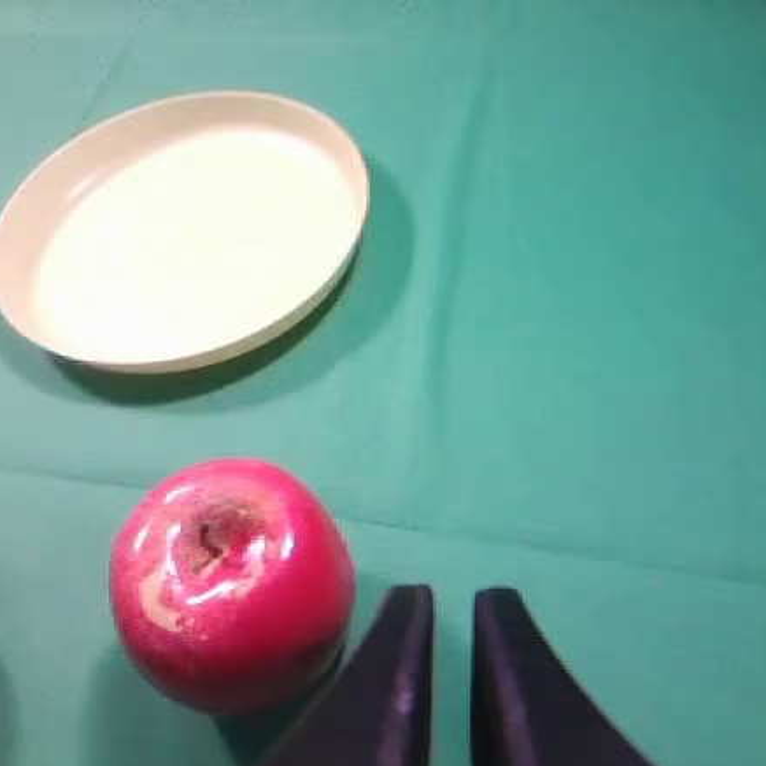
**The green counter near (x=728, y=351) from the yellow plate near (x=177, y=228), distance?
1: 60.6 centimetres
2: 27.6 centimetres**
2

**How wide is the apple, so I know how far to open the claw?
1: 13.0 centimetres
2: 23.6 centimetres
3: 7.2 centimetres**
3

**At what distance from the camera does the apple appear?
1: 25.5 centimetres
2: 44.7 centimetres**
1

